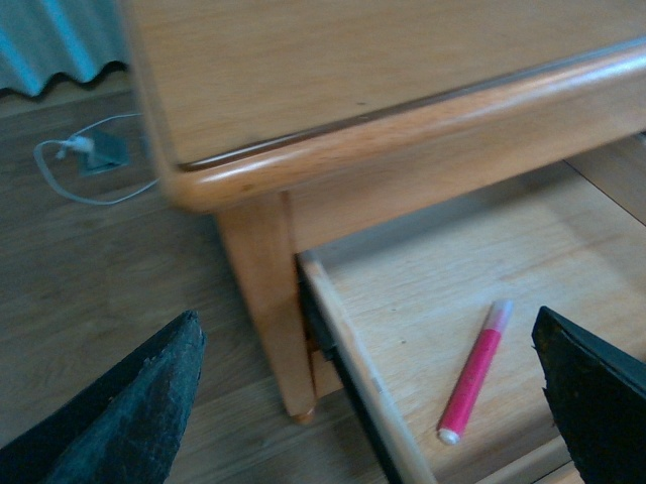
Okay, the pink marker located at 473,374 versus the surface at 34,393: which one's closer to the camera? pink marker located at 473,374
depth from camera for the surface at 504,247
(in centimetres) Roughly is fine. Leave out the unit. 41
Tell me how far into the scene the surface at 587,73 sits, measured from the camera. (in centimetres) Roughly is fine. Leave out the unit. 23
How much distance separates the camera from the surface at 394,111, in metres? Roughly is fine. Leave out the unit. 0.21
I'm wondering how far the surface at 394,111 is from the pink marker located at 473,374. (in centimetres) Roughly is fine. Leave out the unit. 22
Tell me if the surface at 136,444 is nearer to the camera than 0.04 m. no
